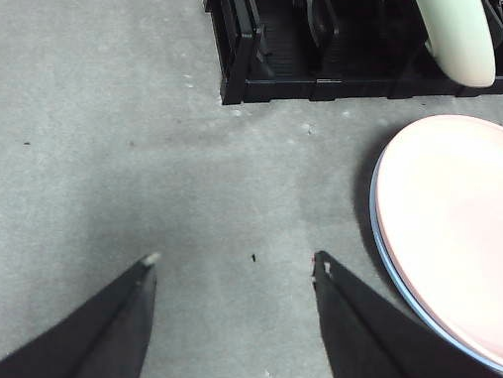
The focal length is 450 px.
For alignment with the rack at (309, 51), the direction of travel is right.
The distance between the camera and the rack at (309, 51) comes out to 15.9 inches.
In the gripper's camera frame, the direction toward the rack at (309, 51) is up.
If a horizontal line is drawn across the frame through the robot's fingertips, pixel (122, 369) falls below it.
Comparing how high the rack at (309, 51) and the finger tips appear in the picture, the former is higher.
